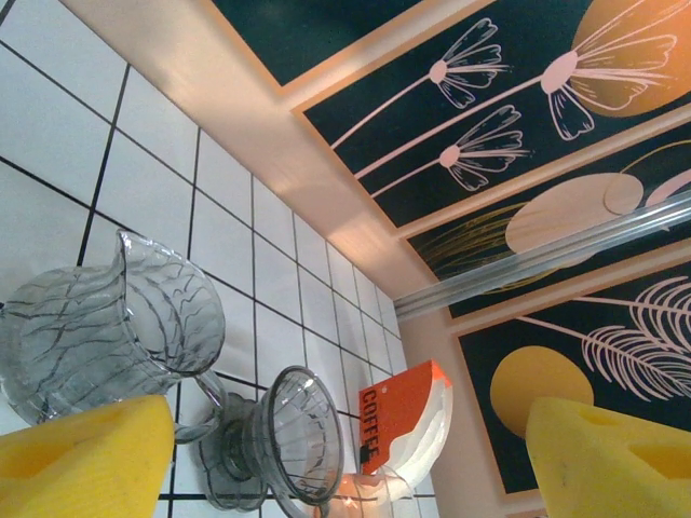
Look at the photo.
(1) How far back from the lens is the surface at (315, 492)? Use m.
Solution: 0.325
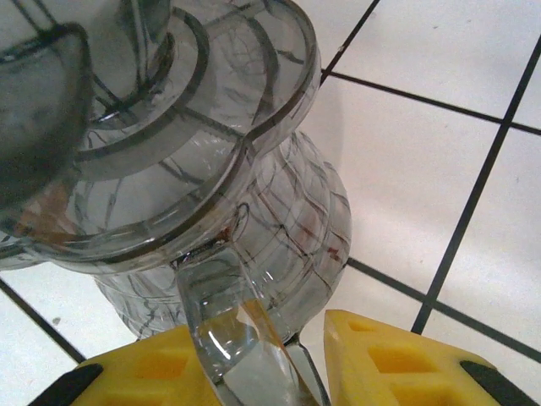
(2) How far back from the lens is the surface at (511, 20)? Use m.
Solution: 0.192
